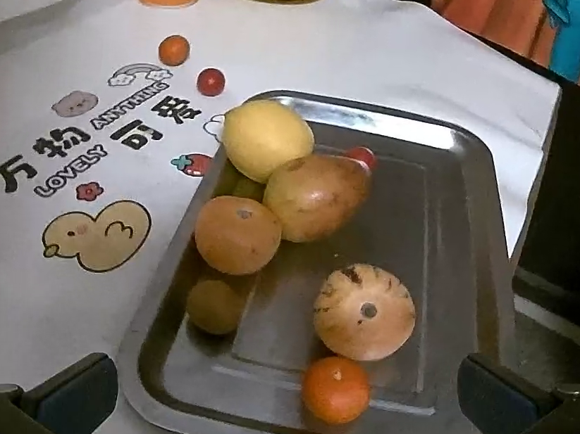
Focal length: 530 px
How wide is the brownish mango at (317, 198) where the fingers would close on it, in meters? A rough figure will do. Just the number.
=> 0.06
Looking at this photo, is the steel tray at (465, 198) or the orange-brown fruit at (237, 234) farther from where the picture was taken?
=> steel tray
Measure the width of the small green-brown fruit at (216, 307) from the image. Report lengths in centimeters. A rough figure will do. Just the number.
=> 3
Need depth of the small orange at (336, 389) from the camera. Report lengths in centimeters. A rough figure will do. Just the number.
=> 24
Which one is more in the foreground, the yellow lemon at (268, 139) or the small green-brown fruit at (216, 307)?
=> small green-brown fruit
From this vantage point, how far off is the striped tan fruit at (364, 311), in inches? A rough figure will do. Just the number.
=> 10
